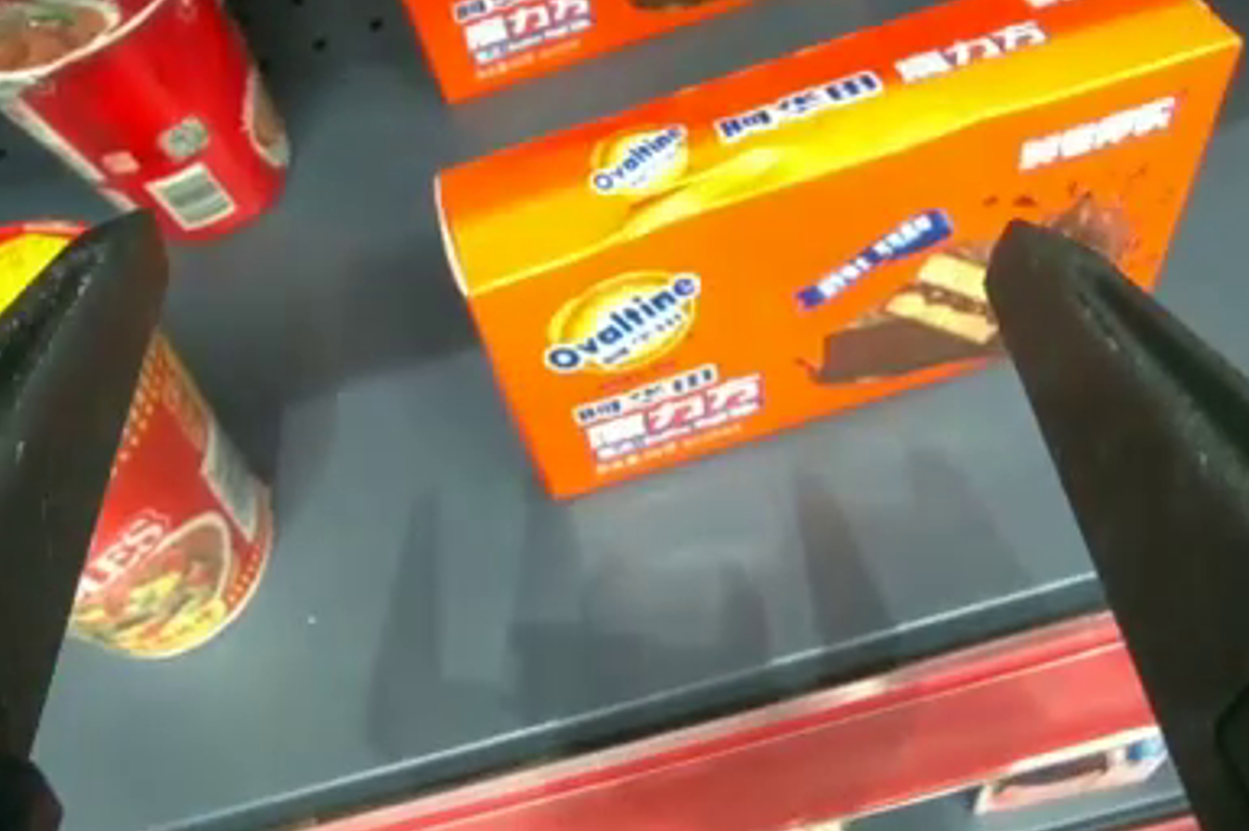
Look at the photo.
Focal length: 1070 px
(1) How much length does the orange box at 721,251 have? Reply in plain English.
Solution: Probably 6.8 inches.
(2) How far is the orange box at 721,251 from where the picture was taken? Reply in plain English.
Solution: About 9.5 inches.
(3) How far away does the can at 85,34 sit from the point where this was shot? Reply in plain English.
Solution: 12.7 inches from the camera.
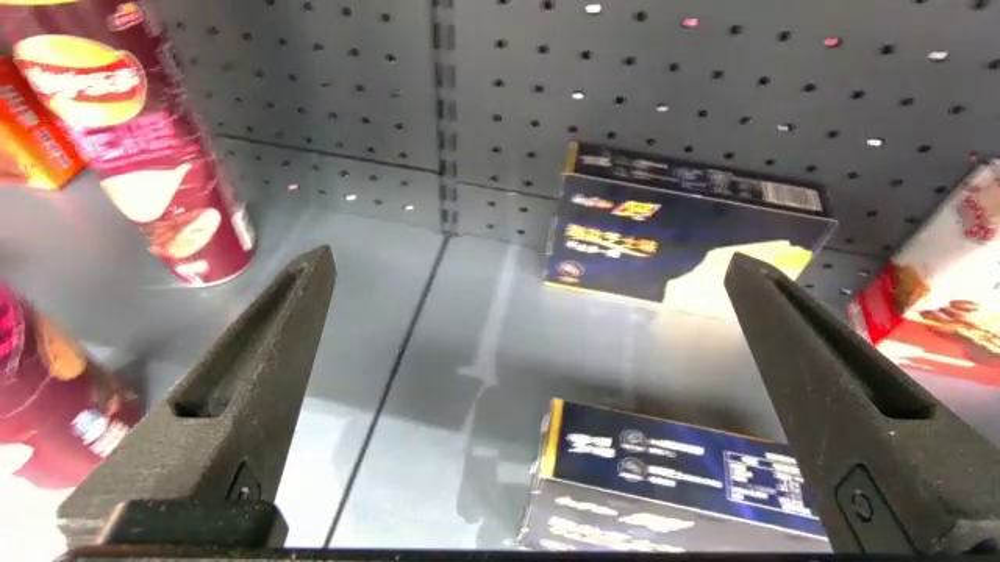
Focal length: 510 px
(4) How much length does the navy box at 658,216 have? Reply in plain English.
Solution: Probably 6.1 inches.
(5) How far is the navy box at 658,216 from where the picture was taken? Reply in plain English.
Solution: About 12.3 inches.
(6) How far away does the red can at 91,47 sit from the point where this was shot? Reply in plain English.
Solution: 9.8 inches from the camera.
